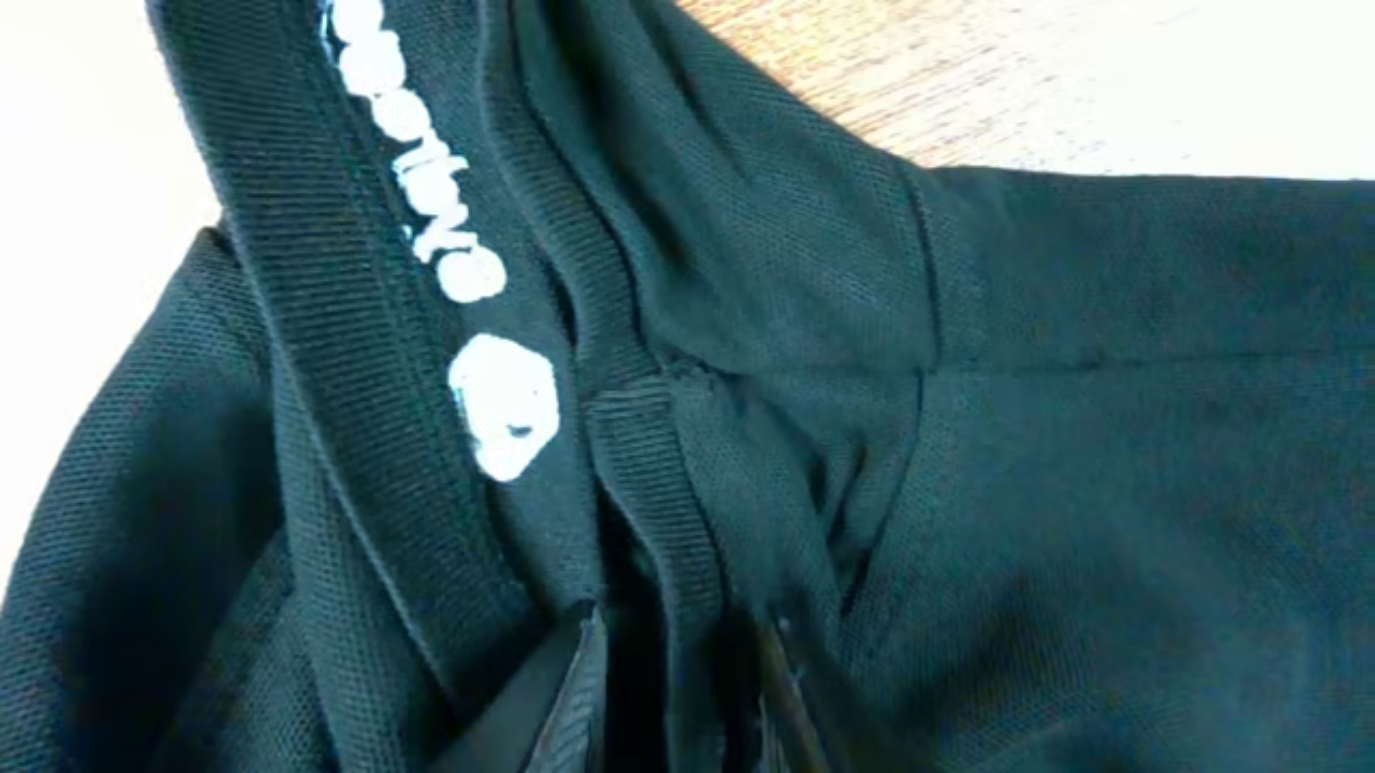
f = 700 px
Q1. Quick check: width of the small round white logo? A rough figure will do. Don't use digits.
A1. thirteen millimetres

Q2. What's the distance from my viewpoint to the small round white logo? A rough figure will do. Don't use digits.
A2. ninety-eight millimetres

